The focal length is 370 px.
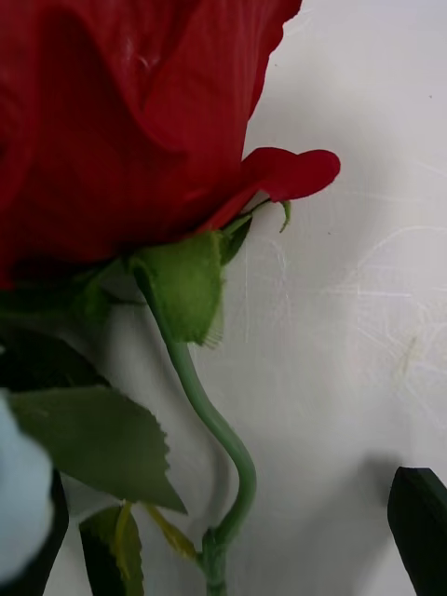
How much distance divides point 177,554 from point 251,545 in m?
0.022

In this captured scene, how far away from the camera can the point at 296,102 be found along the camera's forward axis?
0.108 metres

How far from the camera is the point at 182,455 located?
4.21 inches

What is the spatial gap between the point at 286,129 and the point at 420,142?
0.131ft

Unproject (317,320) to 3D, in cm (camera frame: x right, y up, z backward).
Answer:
(2.9, -0.6, -10.7)

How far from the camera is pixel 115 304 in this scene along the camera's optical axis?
0.353 feet

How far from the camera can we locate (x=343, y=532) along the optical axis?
10.6cm

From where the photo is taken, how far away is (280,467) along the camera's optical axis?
10.6 centimetres

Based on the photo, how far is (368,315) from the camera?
107 millimetres

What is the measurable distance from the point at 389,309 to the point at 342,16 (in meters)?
0.089

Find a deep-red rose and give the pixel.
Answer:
(120, 120)

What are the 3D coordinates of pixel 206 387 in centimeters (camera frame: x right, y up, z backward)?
(-0.4, -2.6, -10.7)

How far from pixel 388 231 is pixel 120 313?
0.270ft

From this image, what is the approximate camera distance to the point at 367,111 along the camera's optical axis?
0.108 meters

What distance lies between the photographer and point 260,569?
0.106 metres
